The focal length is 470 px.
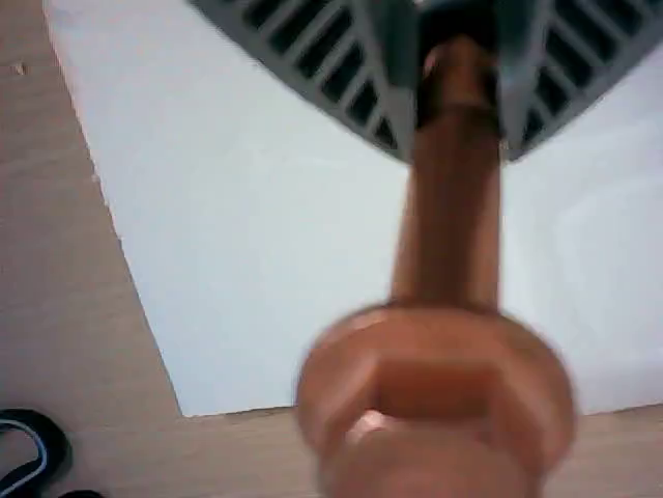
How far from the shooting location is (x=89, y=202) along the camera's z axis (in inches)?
9.35

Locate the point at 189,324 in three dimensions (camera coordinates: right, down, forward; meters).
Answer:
(-0.068, 0.042, 0.246)

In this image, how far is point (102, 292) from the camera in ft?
0.768

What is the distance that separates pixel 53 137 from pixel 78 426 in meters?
0.141

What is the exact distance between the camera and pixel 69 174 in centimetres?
23.6

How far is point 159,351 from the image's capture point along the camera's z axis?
0.239 meters

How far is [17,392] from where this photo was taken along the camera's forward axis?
0.216m

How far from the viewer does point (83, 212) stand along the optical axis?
0.236 metres

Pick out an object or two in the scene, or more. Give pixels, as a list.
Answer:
- copper bolt [445, 228]

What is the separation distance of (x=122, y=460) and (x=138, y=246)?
103 mm

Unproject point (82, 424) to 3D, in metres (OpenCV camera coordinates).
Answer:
(-0.112, 0.085, 0.223)

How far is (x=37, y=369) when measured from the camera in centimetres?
22.0

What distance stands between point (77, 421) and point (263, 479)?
0.317 ft

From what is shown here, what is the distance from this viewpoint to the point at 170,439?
23.4 centimetres

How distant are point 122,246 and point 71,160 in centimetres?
4.9
